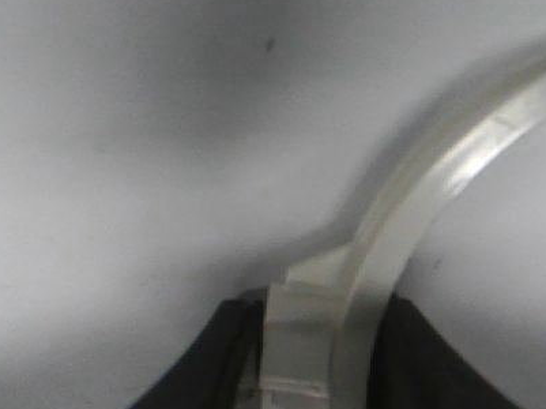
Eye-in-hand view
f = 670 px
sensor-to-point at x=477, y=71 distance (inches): 4.9
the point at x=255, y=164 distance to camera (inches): 4.8
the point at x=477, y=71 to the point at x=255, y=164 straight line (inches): 1.8
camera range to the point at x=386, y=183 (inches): 4.8
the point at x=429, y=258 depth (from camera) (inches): 5.1
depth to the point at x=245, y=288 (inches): 5.0
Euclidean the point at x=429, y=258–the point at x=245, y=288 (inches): 1.4
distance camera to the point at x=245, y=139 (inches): 4.8
